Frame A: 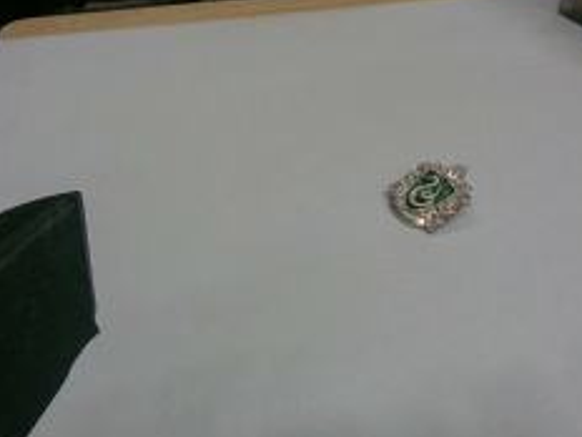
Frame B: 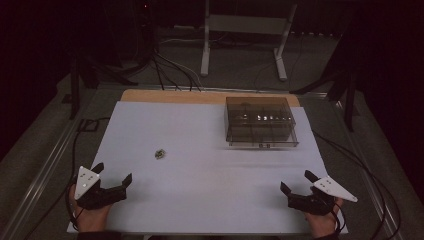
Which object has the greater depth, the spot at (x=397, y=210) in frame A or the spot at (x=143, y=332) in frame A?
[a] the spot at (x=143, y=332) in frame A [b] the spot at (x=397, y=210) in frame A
b
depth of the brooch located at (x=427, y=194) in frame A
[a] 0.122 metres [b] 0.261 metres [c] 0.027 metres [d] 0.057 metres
b
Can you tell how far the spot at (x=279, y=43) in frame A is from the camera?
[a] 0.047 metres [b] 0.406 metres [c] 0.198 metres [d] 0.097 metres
b
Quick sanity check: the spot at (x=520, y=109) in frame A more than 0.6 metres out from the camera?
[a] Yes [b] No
b
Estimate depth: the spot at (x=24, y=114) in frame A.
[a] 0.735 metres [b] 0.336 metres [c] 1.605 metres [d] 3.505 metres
b
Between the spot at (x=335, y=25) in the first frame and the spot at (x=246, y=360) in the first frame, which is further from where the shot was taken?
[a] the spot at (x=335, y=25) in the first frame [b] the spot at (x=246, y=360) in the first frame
a
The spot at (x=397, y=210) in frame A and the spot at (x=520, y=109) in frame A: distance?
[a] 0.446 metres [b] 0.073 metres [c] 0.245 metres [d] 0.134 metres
d
